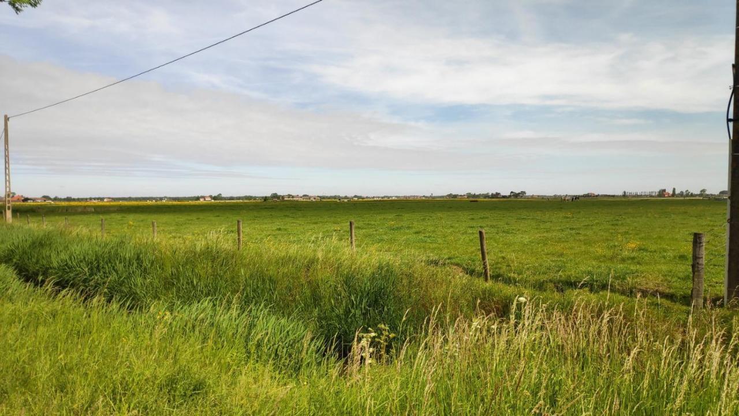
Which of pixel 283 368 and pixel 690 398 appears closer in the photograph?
pixel 690 398

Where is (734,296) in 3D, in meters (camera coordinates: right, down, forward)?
(6.95, 1.68, 7.69)

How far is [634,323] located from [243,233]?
28265 mm

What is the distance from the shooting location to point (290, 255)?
33.2 feet

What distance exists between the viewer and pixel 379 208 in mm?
79750

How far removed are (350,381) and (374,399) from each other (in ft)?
0.90

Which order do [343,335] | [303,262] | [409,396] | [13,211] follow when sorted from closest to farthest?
[409,396]
[343,335]
[303,262]
[13,211]

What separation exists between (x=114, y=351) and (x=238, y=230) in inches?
403

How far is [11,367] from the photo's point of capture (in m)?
3.78

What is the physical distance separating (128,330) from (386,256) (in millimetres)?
6143

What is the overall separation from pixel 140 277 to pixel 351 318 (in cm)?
489

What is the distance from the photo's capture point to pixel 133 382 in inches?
144

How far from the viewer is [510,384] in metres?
3.42

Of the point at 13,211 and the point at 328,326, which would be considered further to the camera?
the point at 13,211

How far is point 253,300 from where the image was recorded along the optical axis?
7391mm

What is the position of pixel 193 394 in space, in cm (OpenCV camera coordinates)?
(-163, 173, 375)

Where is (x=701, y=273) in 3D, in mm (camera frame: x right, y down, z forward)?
(5923, 1158, 7191)

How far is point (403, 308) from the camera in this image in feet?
23.4

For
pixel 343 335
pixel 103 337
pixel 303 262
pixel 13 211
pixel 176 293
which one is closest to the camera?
pixel 103 337

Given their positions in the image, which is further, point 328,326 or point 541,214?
point 541,214

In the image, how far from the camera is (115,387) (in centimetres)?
357

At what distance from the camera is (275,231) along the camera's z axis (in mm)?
33500

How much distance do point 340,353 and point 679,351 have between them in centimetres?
474
